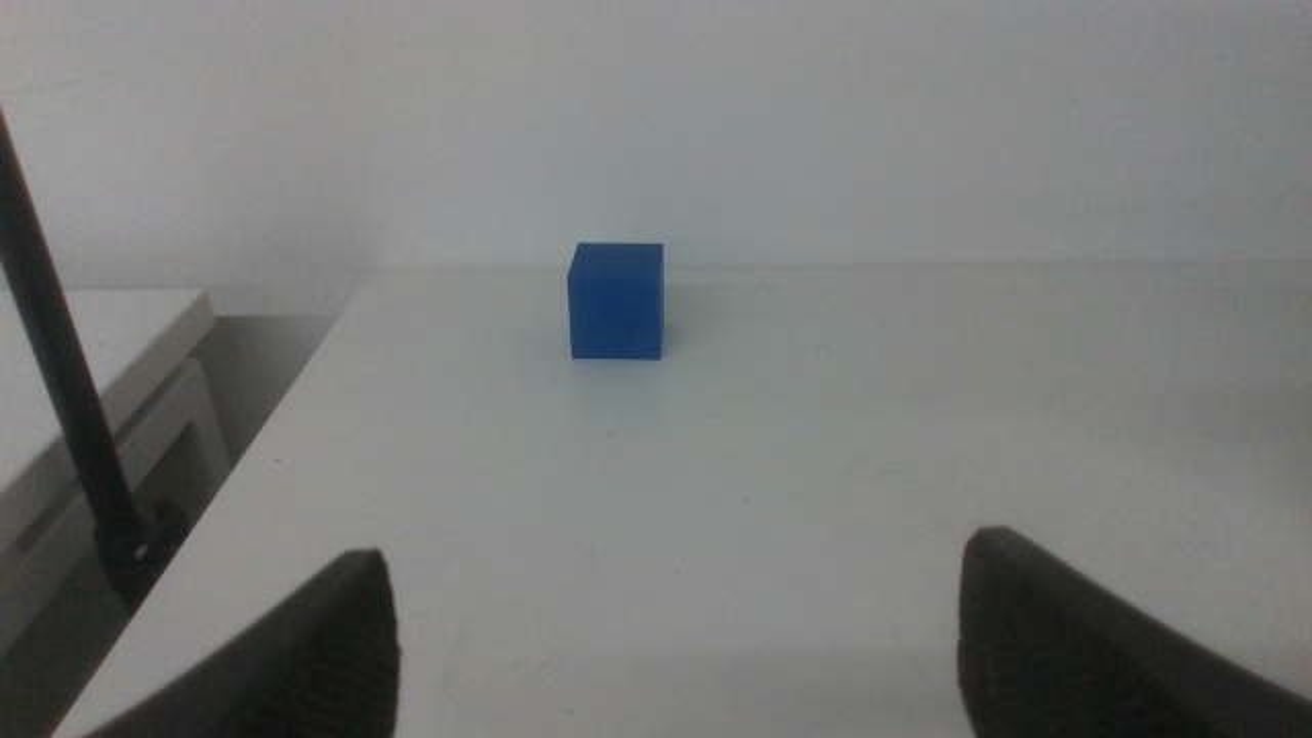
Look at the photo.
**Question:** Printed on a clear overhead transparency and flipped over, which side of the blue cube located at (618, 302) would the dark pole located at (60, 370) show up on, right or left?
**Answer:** Right.

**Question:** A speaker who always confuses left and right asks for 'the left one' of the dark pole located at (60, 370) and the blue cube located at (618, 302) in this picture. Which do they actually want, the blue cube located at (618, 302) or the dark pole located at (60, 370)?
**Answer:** The blue cube.

